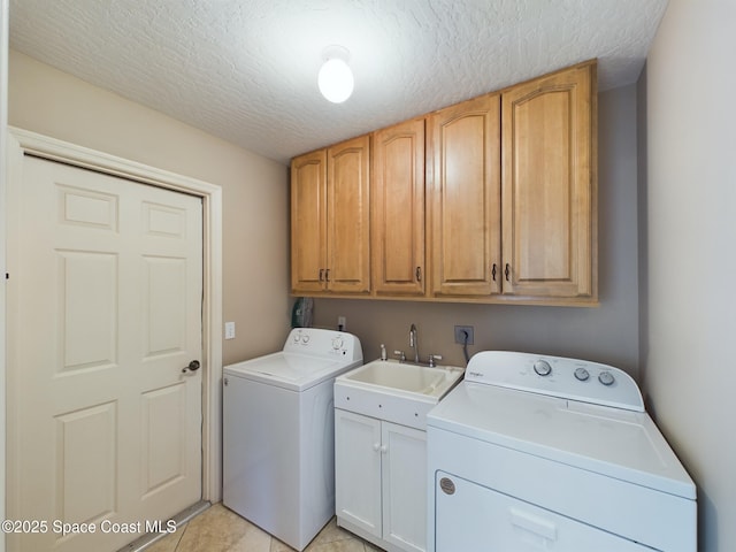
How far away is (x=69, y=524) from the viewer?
1508 millimetres

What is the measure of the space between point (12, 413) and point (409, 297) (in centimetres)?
186

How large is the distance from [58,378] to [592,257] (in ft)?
8.03

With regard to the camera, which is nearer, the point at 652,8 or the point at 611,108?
the point at 652,8

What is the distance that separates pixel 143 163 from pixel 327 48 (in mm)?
1169

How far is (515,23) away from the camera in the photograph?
120 centimetres

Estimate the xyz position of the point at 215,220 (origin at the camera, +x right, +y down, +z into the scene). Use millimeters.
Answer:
(-977, -358, 2066)

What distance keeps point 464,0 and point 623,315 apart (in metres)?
1.55

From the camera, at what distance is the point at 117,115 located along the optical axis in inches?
64.7

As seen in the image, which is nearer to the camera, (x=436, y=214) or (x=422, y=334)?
(x=436, y=214)

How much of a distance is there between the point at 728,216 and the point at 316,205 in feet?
6.42

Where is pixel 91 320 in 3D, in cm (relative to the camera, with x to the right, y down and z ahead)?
(-136, 22, 158)

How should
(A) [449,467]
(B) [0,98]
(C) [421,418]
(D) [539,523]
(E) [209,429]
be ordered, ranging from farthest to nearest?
(E) [209,429] → (C) [421,418] → (A) [449,467] → (D) [539,523] → (B) [0,98]

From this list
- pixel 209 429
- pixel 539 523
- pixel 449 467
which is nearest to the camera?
pixel 539 523

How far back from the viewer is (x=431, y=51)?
4.38 ft

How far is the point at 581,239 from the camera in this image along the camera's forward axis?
139cm

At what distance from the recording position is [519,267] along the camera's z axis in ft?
5.02

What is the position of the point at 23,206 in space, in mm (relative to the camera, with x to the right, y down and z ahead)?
(-1467, -296, 1373)

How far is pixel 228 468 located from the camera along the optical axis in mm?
2025

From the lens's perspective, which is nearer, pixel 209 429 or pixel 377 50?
pixel 377 50

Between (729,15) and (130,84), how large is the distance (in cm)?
216

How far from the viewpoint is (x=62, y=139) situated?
1.46 meters

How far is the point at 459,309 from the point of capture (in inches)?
78.7
